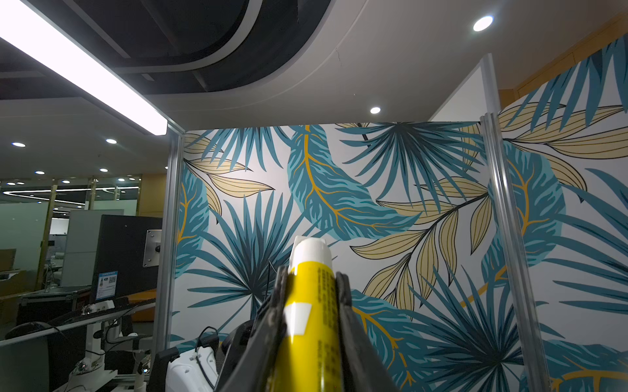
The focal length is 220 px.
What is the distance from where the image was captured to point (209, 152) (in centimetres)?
70.0

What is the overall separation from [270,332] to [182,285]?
70.2 cm

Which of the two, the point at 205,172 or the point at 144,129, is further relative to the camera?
the point at 205,172

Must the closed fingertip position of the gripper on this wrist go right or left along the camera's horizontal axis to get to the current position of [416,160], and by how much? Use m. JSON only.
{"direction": "right", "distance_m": 0.335}

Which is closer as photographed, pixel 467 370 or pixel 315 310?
pixel 315 310

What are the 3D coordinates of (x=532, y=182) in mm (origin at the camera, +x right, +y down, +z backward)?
(602, -26, -593)

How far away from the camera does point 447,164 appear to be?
686mm

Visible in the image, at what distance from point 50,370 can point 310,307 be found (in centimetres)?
161.6

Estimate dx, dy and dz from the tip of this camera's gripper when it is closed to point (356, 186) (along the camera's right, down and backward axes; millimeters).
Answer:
(145, -68, -582)

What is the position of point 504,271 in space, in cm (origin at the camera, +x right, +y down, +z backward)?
(57.3, 21.6, -64.4)

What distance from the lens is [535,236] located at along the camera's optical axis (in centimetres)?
59.0

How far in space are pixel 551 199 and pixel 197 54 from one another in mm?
2230

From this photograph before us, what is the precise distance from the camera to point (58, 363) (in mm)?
985

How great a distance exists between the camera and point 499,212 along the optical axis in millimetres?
657

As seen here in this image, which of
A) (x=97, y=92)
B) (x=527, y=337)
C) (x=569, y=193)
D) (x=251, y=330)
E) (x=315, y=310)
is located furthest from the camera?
(x=527, y=337)

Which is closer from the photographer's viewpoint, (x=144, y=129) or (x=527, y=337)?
(x=144, y=129)

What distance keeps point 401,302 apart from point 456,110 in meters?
0.86

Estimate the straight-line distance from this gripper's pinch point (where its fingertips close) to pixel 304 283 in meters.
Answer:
0.01

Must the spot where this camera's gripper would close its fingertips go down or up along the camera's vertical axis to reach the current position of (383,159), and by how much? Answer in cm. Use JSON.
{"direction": "up", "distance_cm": 14.8}

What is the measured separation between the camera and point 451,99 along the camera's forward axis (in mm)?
1054

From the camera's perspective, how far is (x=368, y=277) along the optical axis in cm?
64.2

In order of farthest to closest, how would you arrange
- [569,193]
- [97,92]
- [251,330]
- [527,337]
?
[527,337] > [569,193] > [97,92] > [251,330]

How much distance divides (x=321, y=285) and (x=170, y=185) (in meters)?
0.70

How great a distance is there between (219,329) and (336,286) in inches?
25.94

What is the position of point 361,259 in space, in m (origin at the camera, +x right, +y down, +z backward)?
(0.155, 0.182, -0.649)

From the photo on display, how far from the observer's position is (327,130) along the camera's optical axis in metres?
0.70

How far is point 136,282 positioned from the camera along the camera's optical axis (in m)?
0.70
